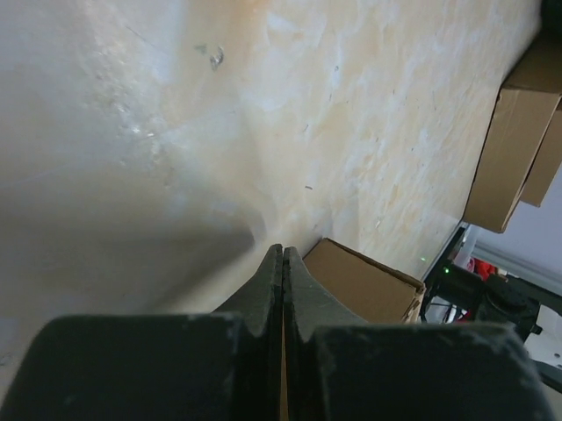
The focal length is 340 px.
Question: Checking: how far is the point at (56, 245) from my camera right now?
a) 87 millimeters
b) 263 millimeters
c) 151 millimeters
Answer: a

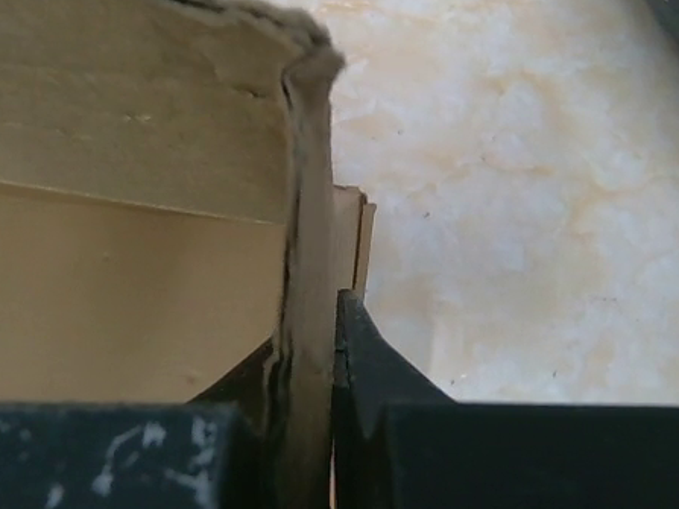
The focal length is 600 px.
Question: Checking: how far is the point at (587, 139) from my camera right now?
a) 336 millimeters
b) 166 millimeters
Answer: a

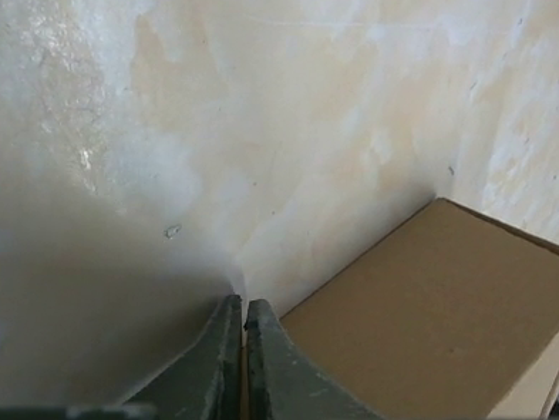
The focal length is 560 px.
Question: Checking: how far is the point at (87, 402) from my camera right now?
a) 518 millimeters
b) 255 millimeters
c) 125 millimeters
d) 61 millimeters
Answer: c

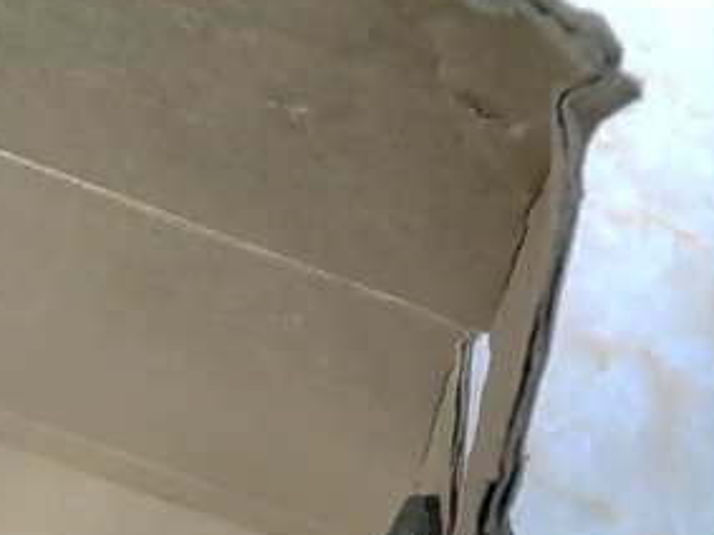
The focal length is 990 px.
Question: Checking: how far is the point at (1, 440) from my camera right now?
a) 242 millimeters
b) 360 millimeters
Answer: b

